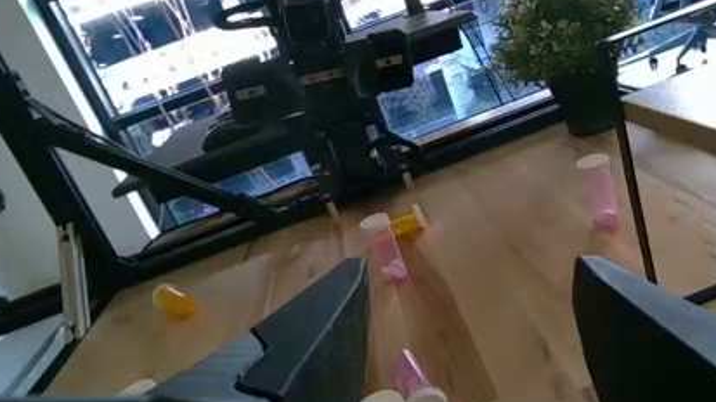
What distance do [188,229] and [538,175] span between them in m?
0.53

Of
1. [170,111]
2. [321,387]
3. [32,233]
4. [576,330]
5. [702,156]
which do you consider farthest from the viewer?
[170,111]

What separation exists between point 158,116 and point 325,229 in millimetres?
3397

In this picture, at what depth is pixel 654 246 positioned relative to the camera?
16.32 inches

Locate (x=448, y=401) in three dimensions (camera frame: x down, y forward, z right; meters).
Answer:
(0.126, 0.353, 0.058)

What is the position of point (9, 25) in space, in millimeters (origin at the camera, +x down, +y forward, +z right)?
(-1016, 3451, -1984)

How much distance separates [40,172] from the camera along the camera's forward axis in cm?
73.6

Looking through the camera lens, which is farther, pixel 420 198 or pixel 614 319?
pixel 420 198

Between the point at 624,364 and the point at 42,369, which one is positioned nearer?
the point at 624,364

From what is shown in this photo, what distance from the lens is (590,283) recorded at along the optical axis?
0.10 metres

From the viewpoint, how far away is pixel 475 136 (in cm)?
78.3

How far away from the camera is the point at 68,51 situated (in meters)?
3.68

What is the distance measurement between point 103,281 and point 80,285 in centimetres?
5.2

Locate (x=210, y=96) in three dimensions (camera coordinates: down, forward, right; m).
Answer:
(-0.691, 3.813, -0.948)

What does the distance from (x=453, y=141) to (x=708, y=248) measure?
454mm

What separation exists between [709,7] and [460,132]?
0.53 meters

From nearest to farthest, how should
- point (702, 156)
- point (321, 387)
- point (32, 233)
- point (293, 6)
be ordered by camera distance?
point (321, 387) < point (702, 156) < point (293, 6) < point (32, 233)

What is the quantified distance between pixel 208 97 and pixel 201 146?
273.7 centimetres

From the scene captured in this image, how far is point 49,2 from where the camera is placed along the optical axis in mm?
3625

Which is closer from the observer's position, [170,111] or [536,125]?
[536,125]

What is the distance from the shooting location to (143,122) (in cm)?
383.1

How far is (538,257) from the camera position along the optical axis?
0.46 m

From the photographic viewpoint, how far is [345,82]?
0.61m
